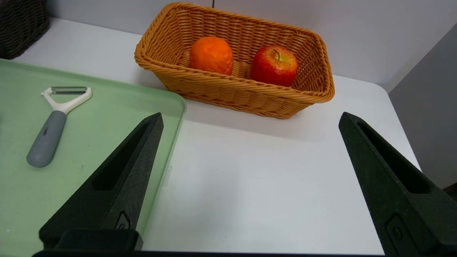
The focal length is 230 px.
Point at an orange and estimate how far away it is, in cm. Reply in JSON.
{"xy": [211, 54], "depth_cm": 35.8}
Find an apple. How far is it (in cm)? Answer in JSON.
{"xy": [275, 63], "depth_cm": 36.5}
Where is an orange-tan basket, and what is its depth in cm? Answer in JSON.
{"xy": [186, 21], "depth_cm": 43.6}
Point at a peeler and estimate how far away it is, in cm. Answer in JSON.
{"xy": [40, 154], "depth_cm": 27.9}
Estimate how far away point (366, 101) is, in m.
0.47
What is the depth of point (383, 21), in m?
0.42
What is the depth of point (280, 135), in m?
0.38
